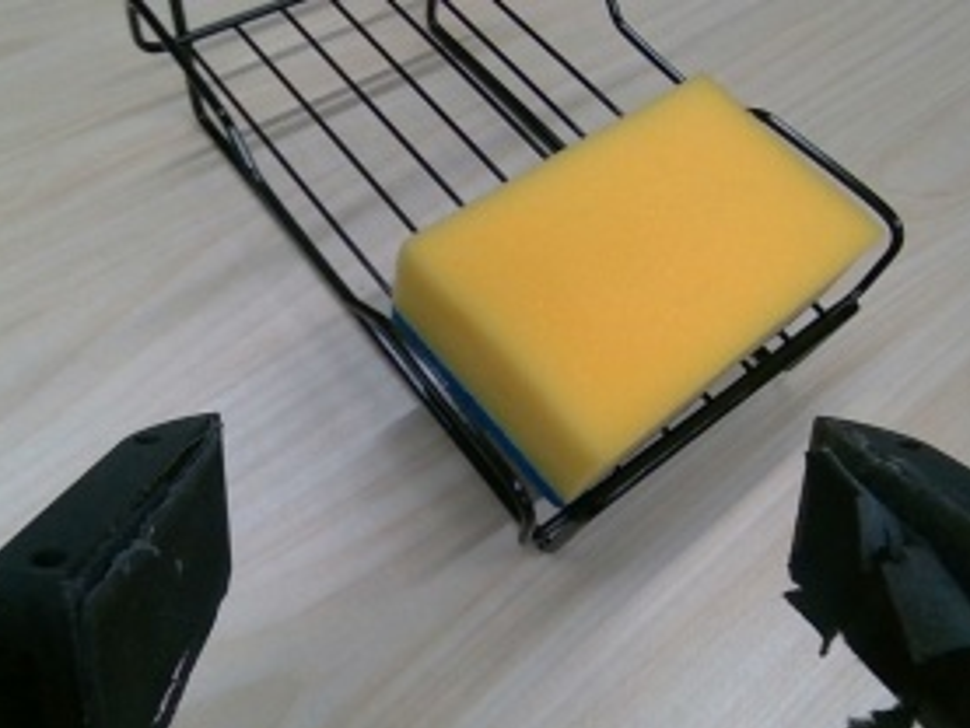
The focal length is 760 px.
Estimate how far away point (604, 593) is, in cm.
21.7
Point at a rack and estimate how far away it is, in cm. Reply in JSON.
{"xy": [334, 82], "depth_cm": 29.0}
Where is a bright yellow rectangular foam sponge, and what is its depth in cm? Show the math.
Pixel: (607, 281)
Endpoints: (545, 163), (720, 372)
Size in pixels = √((720 - 545)² + (372 - 163)²) = 273 px
Real size ≈ 6.7 cm
Distance = focal length × real size / size in pixels = 760 × 6.7 / 273 = 18.7 cm
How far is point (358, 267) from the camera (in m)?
0.254
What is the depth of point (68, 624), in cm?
6.4
